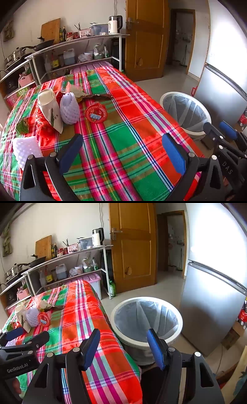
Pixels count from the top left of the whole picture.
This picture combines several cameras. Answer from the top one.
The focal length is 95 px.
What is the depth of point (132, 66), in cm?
127.3
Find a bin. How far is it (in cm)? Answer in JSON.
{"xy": [185, 111], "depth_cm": 40.7}
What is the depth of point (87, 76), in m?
0.397
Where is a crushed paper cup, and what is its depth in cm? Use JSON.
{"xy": [49, 108], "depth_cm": 14.0}
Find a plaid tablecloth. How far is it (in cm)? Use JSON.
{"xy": [123, 139], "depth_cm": 17.2}
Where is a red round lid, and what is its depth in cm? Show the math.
Pixel: (96, 114)
Edge pixels: (88, 120), (105, 106)
Size in pixels = √((105 − 88)² + (120 − 106)²) = 22 px
Real size ≈ 4.6 cm
Depth = focal length × real size ÷ size in pixels = 95 × 4.6 ÷ 22 = 19.9 cm
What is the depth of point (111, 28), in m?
0.746
